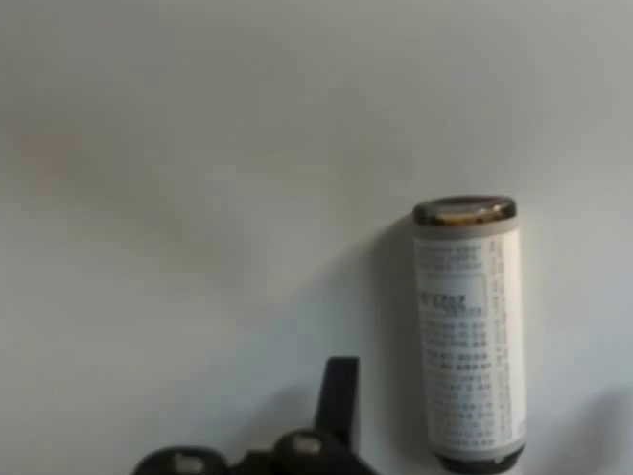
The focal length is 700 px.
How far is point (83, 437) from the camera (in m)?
0.182
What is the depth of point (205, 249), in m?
0.170
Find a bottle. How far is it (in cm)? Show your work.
Pixel: (475, 340)
Edges: (421, 364), (524, 360)
Size in the image = sqrt((524 - 421)^2 + (364 - 360)^2) = 103 px
Actual size ≈ 2.3 cm
Depth = focal length * actual size / size in the image = 700 * 2.3 / 103 = 15.6 cm
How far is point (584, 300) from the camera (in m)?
0.175
